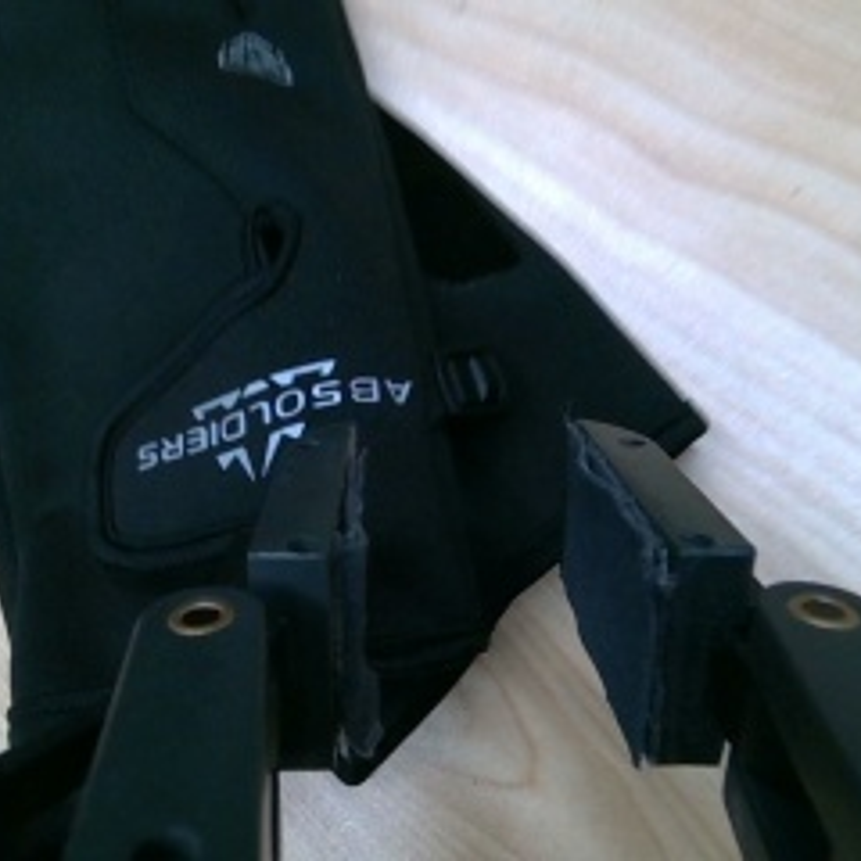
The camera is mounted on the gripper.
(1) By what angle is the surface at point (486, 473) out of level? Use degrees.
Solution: 13
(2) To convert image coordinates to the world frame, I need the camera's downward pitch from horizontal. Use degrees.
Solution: 71
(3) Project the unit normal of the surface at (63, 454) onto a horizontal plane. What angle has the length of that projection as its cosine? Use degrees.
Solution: 74
